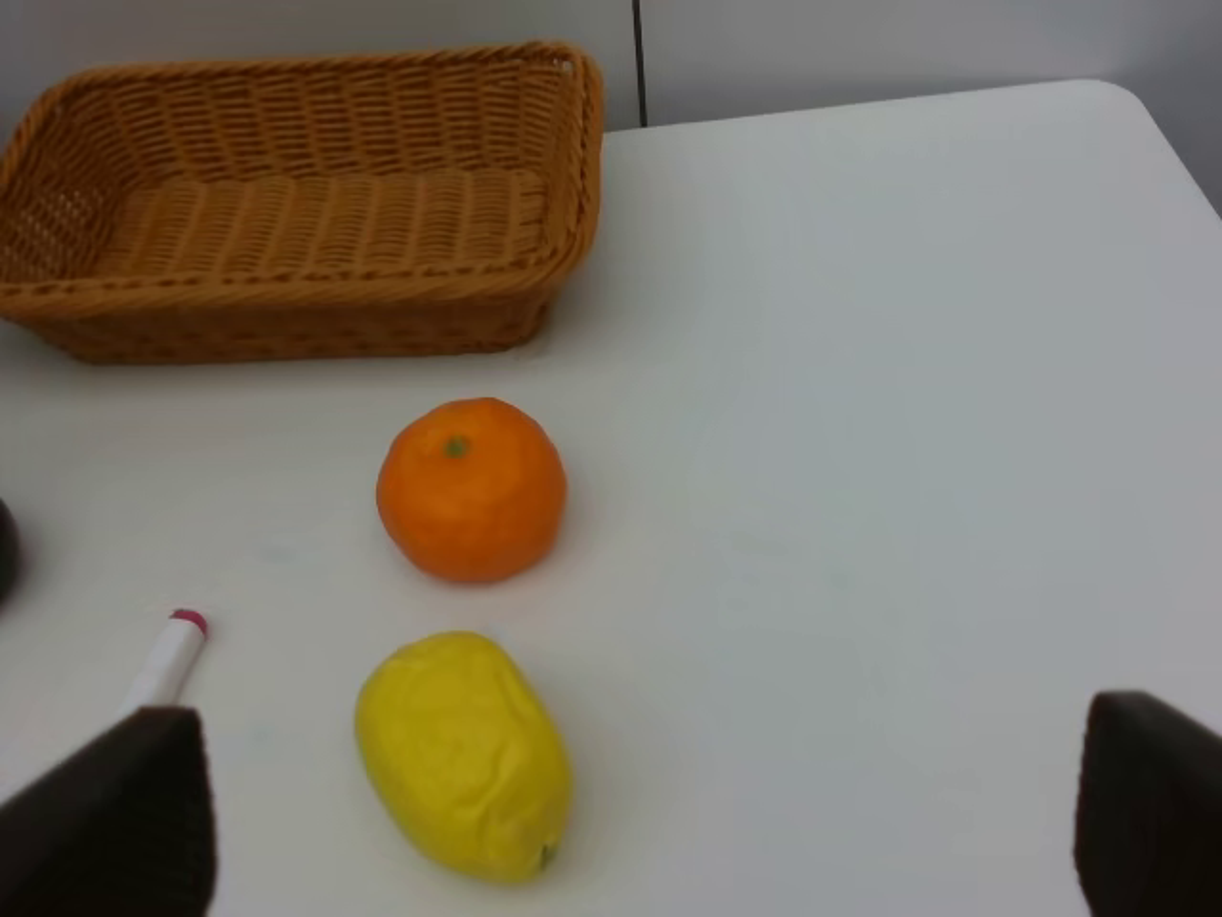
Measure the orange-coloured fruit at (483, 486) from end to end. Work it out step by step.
Real span ≈ 6.9 cm
Edges: (389, 534), (555, 451)
Span in pixels = sqrt((555 - 389)^2 + (534 - 451)^2) = 186 px
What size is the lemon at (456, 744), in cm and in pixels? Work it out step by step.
Real span ≈ 8.2 cm
Edges: (395, 652), (540, 870)
Span in pixels = sqrt((540 - 395)^2 + (870 - 652)^2) = 262 px
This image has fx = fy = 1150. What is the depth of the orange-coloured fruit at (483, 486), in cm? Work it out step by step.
Depth = focal length * real span / span in pixels = 1150 * 6.9 / 186 = 42.7 cm
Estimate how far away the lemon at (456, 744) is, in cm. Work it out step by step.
Depth = focal length * real span / span in pixels = 1150 * 8.2 / 262 = 36.0 cm
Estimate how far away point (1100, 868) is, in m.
0.115
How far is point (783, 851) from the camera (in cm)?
37.1
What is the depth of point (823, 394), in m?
0.510
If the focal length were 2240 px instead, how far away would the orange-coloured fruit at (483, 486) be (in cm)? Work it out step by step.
Depth = focal length * real span / span in pixels = 2240 * 6.9 / 186 = 83.1 cm
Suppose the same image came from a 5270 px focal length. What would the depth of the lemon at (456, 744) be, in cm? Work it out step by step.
Depth = focal length * real span / span in pixels = 5270 * 8.2 / 262 = 164.9 cm
